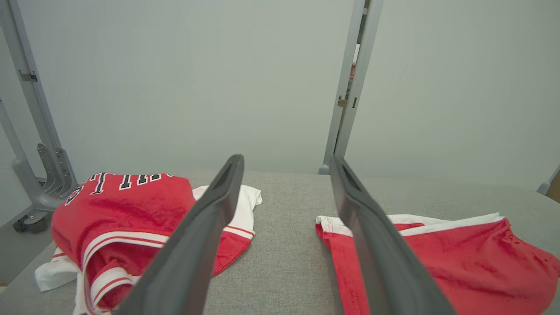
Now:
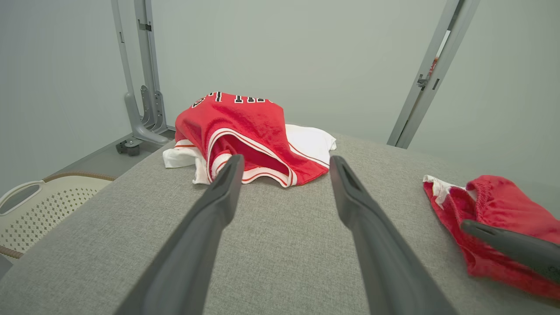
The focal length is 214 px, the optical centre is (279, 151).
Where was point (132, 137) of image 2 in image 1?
[34, 210]
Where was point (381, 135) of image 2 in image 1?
[315, 156]
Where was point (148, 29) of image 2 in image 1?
[34, 80]
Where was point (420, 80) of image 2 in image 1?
[340, 102]
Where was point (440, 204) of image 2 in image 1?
hidden
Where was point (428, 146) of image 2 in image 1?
[358, 159]
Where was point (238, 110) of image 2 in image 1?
[124, 200]
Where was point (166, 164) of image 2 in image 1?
[41, 287]
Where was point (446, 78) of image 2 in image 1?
[363, 93]
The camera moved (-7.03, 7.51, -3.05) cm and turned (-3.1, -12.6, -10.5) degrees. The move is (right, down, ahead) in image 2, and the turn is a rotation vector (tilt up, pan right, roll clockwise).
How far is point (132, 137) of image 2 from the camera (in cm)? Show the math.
Same point in image 1: (34, 210)
Lens distortion: too large to triangulate
Depth by eye ≈ 88.4 cm
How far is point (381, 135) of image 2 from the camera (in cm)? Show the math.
Same point in image 1: (315, 156)
Lens distortion: small
With the camera's turn undone = (315, 156) rotated by (3.1, 12.6, 10.5) degrees = (365, 156)
Parallax in y = 156 - 135 = 21 px
Pixels from centre = 156 - 151 = 5 px
Depth = (focal length · move down - pixels from centre · move ahead) / parallax = (214 · 7.51 - 5 · (-3.05)) / 21 = (1607.14 - (-15.25)) / 21 = 1622.39 / 21 = 77.3 cm
